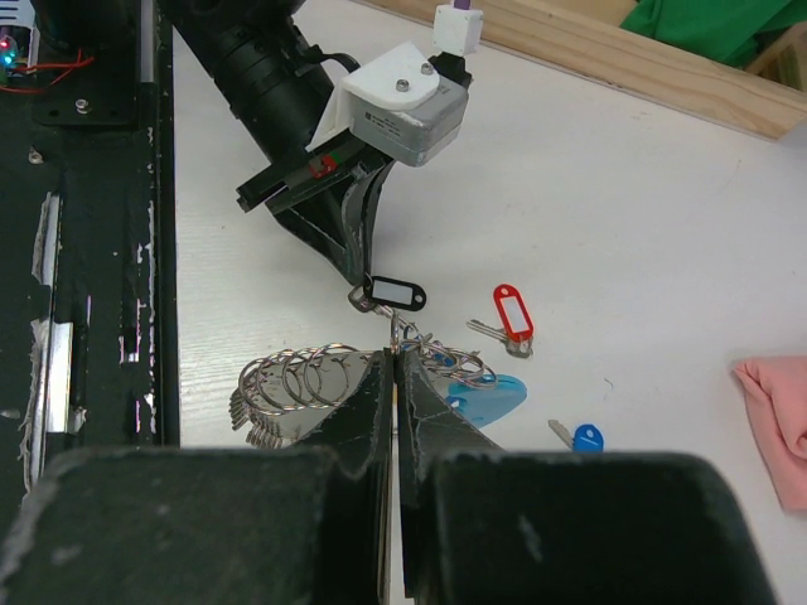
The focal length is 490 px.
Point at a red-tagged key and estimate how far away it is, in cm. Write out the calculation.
Position in the image: (513, 314)
Edges: (503, 285), (524, 341)
Apparent span = √((524 - 503)² + (341 - 285)²) = 60 px
Real span ≈ 4.8 cm
Distance = focal length × real span / apparent span = 490 × 4.8 / 60 = 39.2 cm
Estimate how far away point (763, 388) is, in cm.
37.4
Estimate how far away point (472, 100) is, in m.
0.465
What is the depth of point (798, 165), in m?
0.526
